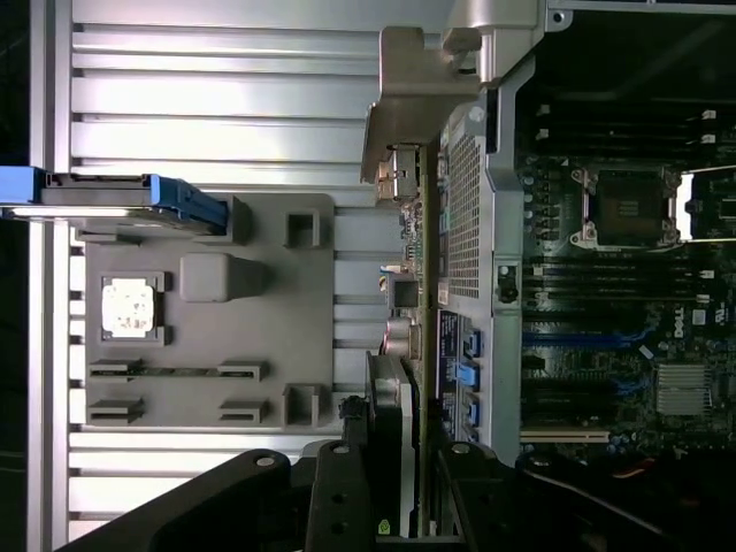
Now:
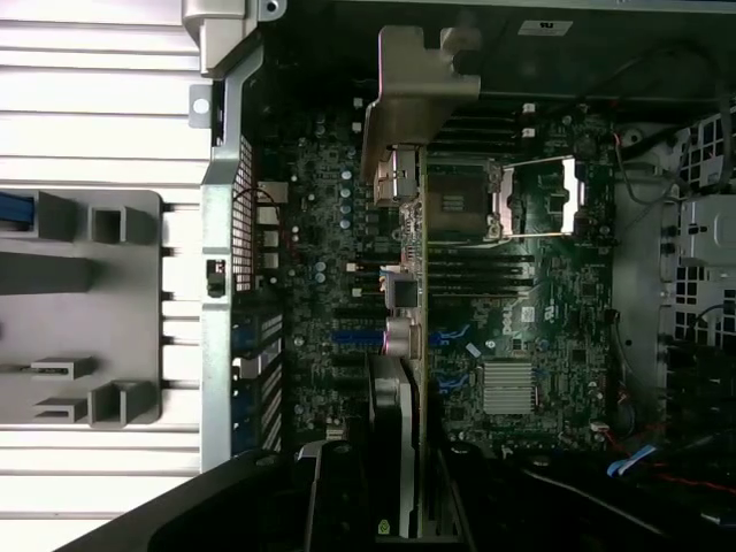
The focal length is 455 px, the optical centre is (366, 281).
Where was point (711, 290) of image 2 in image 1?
out of view
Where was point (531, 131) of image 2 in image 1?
[712, 138]
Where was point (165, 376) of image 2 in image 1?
[335, 379]
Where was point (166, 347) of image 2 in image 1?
[337, 351]
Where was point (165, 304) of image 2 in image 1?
[336, 307]
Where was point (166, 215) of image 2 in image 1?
[337, 219]
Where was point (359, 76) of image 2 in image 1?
[549, 83]
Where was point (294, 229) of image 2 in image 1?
hidden
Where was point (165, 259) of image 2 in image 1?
[337, 262]
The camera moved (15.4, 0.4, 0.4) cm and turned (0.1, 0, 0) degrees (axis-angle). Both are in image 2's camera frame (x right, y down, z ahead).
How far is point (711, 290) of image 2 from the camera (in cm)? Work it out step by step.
In image 1: out of view, so can't triangulate
Depth by eye ≈ 36.4 cm
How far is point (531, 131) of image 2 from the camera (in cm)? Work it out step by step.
In image 1: (712, 138)
Lens distortion: small
With the camera's turn undone = (712, 138) rotated by (-0.1, 0, 0) degrees = (712, 139)
Parallax in x = 712 − 531 = 181 px
Pixels from centre = 712 − 366 = 346 px
Depth = (focal length × move right − pixels from centre × move ahead) / parallax = (455 × 15.4 − 346 × 0.4) / 181 = (7007 − 138.4) / 181 = 6868.6 / 181 = 37.9 cm
